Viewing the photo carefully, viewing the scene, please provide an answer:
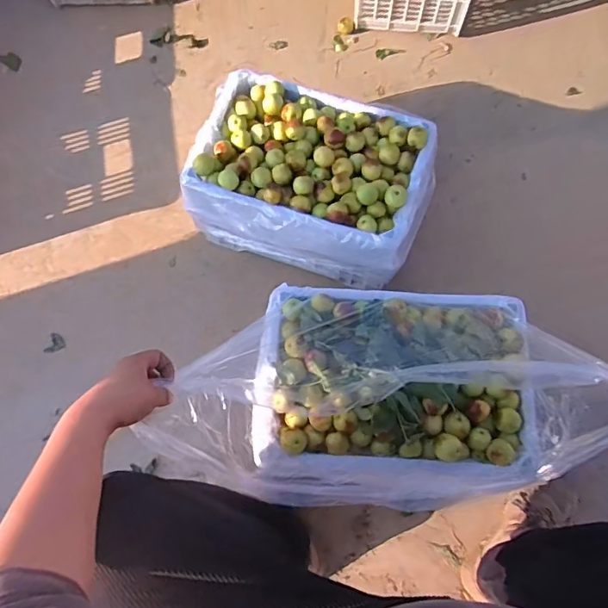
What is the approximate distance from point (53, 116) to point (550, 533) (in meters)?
1.334

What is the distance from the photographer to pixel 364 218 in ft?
2.777

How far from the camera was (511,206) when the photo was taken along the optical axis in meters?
1.344

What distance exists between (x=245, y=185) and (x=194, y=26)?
2.050ft

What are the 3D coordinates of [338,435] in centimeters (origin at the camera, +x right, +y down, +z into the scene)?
(5.0, 19.4, 72.6)

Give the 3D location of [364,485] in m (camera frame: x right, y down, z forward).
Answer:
(0.088, 0.264, 0.714)

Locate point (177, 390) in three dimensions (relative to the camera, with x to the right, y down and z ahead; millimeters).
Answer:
(-161, 111, 628)

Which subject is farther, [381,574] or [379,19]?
[379,19]

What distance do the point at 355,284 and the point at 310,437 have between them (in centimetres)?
38.2

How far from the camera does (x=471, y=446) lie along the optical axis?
2.436 ft

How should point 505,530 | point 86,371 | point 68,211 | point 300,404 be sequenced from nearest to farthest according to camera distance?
point 300,404, point 505,530, point 86,371, point 68,211

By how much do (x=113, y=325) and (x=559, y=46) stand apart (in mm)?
1159

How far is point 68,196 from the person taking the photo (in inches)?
43.77

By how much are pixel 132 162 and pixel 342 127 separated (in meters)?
0.524

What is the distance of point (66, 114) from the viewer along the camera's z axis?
116.8 centimetres

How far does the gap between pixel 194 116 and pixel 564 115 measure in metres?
0.832

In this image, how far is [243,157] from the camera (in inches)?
34.18

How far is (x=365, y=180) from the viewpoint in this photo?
867 mm

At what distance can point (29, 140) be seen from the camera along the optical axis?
1138 millimetres

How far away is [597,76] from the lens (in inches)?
42.02

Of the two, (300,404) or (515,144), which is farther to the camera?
(515,144)

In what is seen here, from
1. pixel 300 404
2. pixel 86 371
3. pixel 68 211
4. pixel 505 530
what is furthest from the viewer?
pixel 68 211
